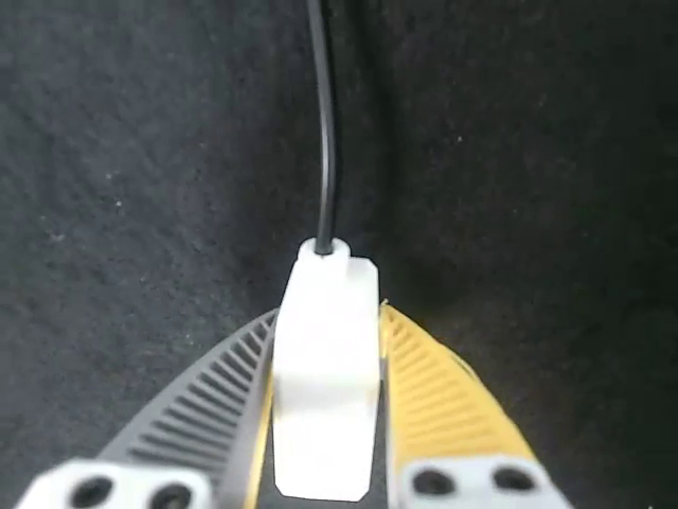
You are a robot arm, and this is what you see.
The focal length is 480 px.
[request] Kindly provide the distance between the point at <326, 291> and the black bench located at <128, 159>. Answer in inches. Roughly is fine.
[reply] approximately 2 inches
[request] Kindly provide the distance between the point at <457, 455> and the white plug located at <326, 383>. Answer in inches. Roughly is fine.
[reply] approximately 1 inch
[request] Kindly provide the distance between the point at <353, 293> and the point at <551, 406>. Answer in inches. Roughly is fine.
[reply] approximately 3 inches
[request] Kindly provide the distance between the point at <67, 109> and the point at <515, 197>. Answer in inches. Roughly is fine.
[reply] approximately 4 inches
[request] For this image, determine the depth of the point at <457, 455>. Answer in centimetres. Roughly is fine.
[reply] approximately 8 centimetres
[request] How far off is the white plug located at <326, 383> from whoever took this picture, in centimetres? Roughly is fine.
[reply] approximately 10 centimetres
